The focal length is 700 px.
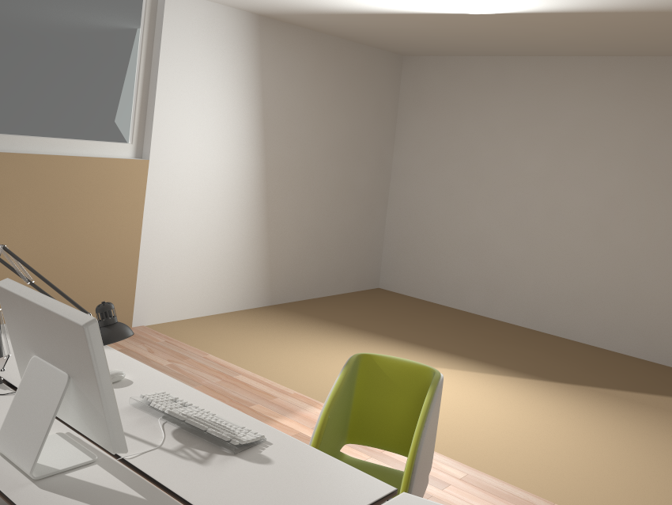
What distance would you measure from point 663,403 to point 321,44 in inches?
162

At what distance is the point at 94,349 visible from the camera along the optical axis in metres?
1.69

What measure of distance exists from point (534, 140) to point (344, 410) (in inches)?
190

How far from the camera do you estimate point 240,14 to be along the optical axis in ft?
18.7

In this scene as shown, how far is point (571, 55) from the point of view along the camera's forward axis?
254 inches

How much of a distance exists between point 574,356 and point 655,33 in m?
2.74

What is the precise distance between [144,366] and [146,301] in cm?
298

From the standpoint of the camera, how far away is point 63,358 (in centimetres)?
180

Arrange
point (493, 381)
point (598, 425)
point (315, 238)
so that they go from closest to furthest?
point (598, 425)
point (493, 381)
point (315, 238)

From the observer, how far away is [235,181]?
237 inches

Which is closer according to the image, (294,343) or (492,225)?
(294,343)

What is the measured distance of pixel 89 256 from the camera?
5.06 meters

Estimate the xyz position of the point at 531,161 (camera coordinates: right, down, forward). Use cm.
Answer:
(191, -88, 681)

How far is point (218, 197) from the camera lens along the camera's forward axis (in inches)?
233

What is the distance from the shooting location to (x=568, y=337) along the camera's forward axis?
6.74 m

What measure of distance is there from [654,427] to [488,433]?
121 centimetres

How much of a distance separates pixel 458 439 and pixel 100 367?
2851 millimetres

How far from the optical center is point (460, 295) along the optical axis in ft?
24.3

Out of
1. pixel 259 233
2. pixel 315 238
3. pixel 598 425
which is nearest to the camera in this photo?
pixel 598 425

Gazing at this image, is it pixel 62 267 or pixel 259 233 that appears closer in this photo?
pixel 62 267

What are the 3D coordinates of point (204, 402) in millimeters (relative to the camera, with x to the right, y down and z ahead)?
(-439, 491, 2399)

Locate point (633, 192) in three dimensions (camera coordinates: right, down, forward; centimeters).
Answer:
(263, -54, 625)
